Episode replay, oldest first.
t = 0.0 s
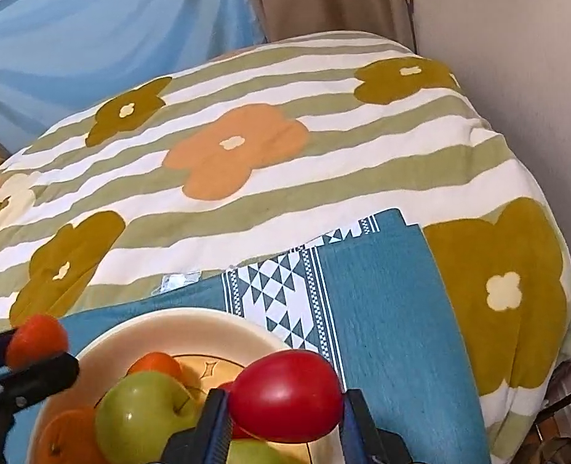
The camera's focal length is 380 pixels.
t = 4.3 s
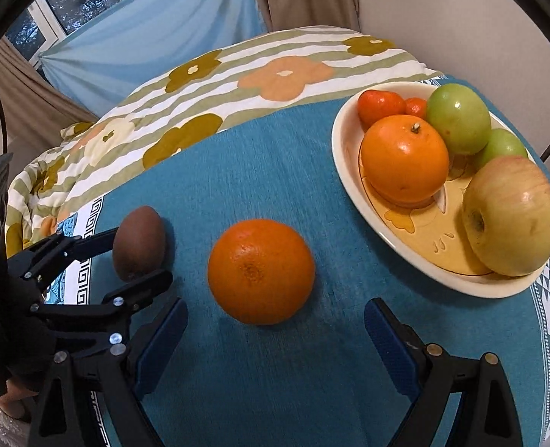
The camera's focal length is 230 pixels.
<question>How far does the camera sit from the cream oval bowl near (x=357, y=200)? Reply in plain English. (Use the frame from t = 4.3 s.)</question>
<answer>Roughly 121 millimetres from the viewpoint.</answer>
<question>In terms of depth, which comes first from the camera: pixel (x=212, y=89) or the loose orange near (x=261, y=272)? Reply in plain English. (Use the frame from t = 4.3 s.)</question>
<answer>I'd say the loose orange near (x=261, y=272).</answer>
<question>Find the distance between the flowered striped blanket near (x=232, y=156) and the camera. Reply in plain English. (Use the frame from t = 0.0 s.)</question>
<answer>Looks like 696 millimetres.</answer>
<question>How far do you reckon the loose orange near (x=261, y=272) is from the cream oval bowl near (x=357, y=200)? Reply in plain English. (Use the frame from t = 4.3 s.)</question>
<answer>I'd say 63 millimetres.</answer>
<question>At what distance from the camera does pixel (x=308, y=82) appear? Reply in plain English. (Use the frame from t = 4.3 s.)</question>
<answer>Roughly 566 millimetres from the viewpoint.</answer>
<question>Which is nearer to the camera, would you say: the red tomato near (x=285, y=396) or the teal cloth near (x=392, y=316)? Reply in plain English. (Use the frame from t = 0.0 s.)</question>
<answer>Looks like the red tomato.</answer>
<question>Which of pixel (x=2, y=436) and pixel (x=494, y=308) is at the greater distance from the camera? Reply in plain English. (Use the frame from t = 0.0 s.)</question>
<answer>Pixel (x=494, y=308) is farther.</answer>
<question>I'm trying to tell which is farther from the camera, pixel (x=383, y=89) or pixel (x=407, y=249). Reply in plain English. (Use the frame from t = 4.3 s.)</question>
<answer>Pixel (x=383, y=89) is deeper.</answer>
